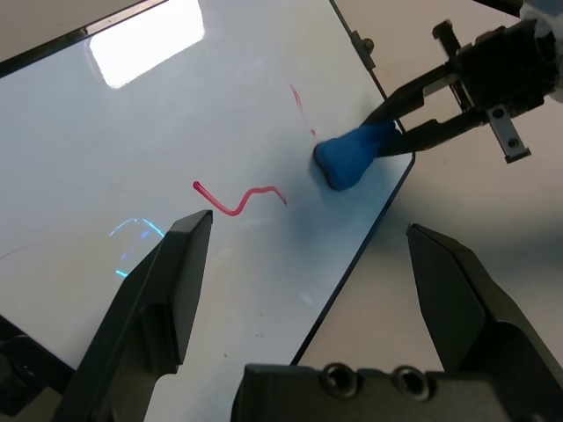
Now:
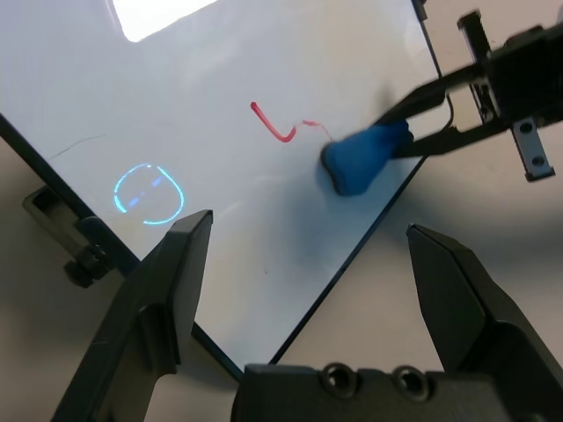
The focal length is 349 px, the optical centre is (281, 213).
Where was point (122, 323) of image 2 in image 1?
on the gripper
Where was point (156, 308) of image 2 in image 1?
on the gripper
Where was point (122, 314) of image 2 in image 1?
on the gripper
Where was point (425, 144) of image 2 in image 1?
moved
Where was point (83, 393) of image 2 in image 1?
on the gripper
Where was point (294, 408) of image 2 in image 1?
on the gripper
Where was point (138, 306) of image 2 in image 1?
on the gripper
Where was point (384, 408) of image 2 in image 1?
on the gripper
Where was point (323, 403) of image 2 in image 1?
on the gripper
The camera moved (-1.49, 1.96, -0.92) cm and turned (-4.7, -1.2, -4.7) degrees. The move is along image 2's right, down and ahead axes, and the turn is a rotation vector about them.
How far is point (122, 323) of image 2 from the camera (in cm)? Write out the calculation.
Match in image 1: it moves with the camera, so can't triangulate
Depth ≈ 7.0 cm
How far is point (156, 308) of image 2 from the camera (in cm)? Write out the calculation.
Match in image 1: it moves with the camera, so can't triangulate
Depth ≈ 7.5 cm
